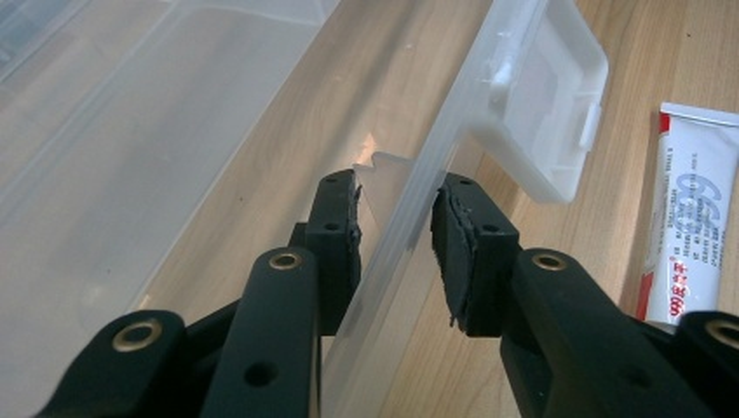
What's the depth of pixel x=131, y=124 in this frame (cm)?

approximately 25.5 centimeters

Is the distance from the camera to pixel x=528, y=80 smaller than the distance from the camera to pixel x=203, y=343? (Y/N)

N

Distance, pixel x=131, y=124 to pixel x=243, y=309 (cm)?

approximately 25.0 centimeters

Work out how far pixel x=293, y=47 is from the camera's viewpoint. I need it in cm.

approximately 26.6 centimeters

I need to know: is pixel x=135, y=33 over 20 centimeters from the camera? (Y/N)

Y

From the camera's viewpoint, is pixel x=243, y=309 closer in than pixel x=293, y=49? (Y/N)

Y

